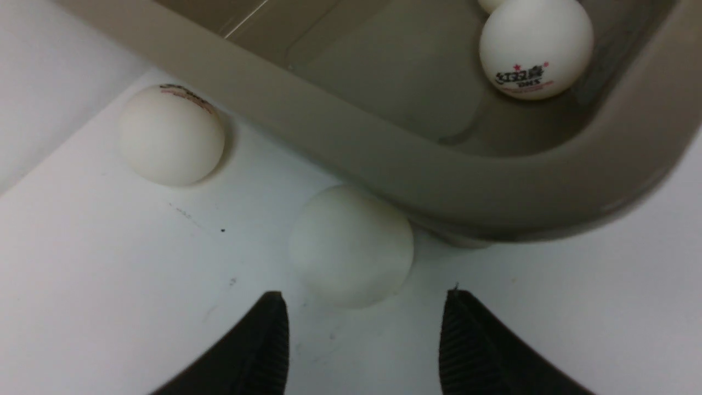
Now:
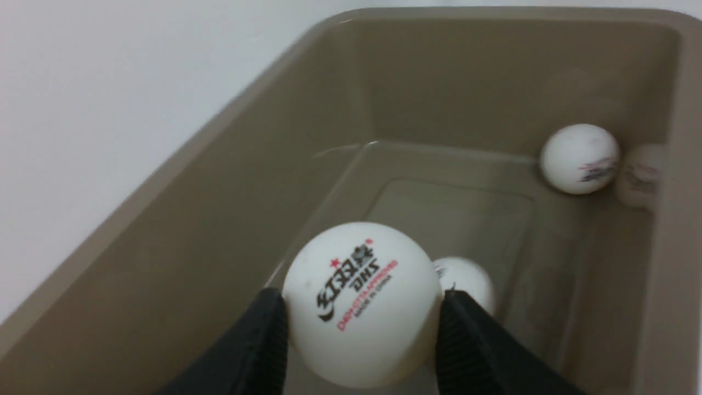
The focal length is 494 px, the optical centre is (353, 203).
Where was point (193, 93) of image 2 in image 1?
out of view
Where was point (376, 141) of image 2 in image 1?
out of view
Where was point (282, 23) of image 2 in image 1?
out of view
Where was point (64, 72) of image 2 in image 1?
out of view
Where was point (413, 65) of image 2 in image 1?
out of view
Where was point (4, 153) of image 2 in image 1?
out of view
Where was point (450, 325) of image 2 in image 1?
on the gripper
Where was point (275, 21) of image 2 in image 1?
out of view
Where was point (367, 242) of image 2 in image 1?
moved
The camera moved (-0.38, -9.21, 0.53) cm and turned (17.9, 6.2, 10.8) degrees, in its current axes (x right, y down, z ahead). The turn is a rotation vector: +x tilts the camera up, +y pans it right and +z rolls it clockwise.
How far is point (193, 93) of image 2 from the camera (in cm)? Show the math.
In image 1: out of view, so can't triangulate
Depth ~ 26.2 cm
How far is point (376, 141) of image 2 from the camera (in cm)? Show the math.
In image 1: out of view, so can't triangulate
Depth ~ 38.1 cm
